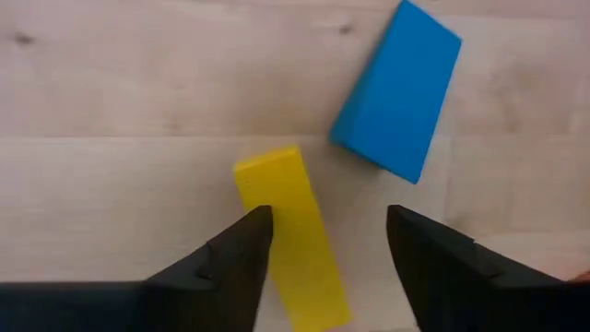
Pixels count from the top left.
Input: Which way do you shift the gripper sideways to narrow the gap between it and the yellow block at column 271, row 176?
Output: left
Input: Looking at this image, would you say the thin blue block at column 385, row 123 sits within 7 cm of the gripper's fingertips in a direct line? Return a boolean.
Output: true
Input: Ignoring horizontal offset, is the yellow block at column 271, row 176 down or up from the thin blue block at column 385, row 123 in the frame?
Output: down
